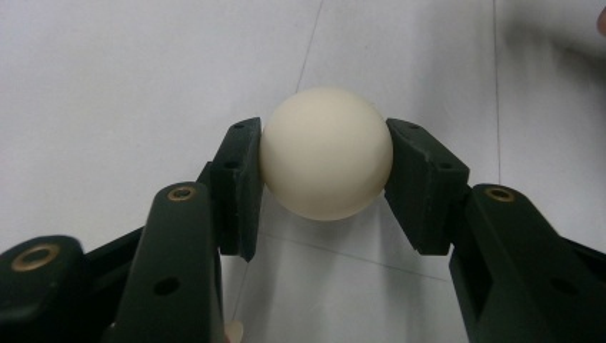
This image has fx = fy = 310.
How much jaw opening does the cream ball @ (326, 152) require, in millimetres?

around 33 mm

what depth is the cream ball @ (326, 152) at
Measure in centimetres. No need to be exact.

around 7 cm

